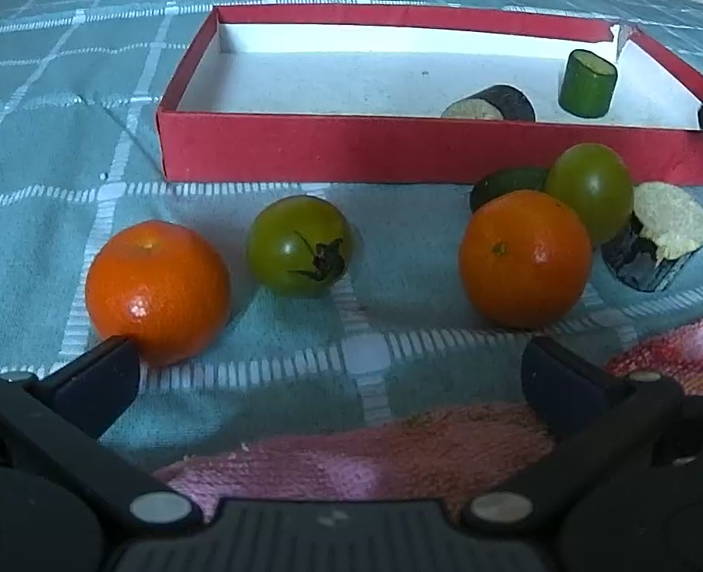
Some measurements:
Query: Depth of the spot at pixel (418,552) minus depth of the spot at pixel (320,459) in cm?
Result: Approx. -8 cm.
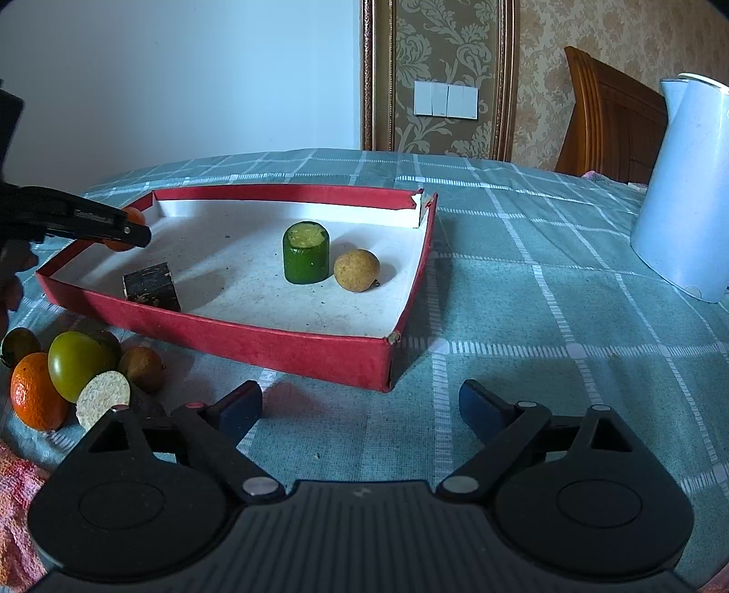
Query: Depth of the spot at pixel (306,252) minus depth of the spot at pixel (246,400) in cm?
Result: Approx. 11 cm.
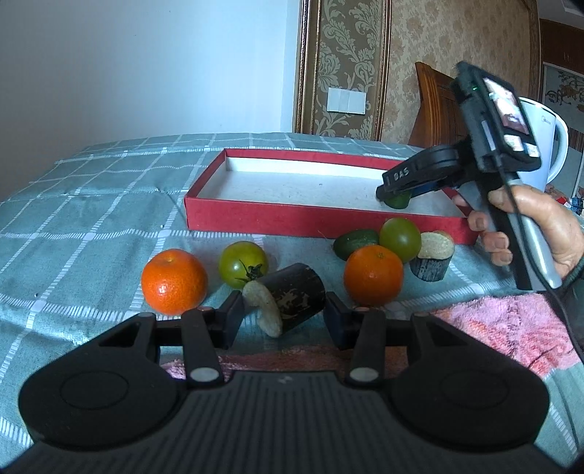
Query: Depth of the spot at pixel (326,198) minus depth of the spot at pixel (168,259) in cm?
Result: Approx. 17 cm.
